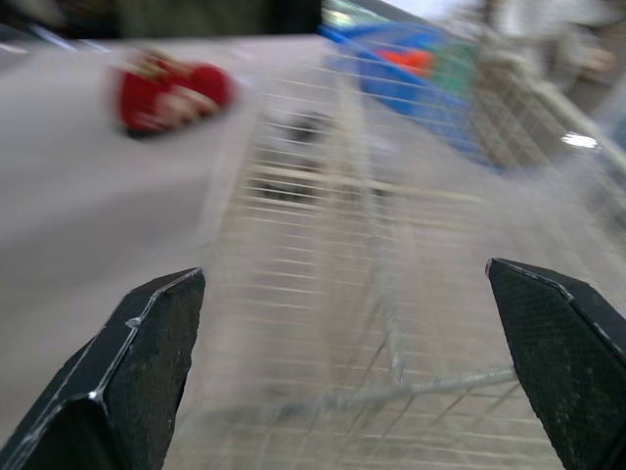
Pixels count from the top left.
Prompt: what is distance between the spot at (553,426) and the spot at (106,389)
(Unit: centimeters) Tell me briefly.
Response: About 8.0 cm.

Prompt: Estimate depth: the spot at (553,426). (Unit: centimeters) Tell me briefly.
Response: 7.3 cm from the camera.

Prompt: Give me the range from the camera to the spot at (162,397). (Unit: centimeters) Tell me briefly.
Response: The spot at (162,397) sits about 7.2 cm away.

Prompt: the camera and the spot at (112,319) less than 9 cm apart?
Response: Yep.

Prompt: What's the depth to the spot at (106,389) in centimeters? Tell me briefly.
Response: Roughly 5.6 cm from the viewpoint.

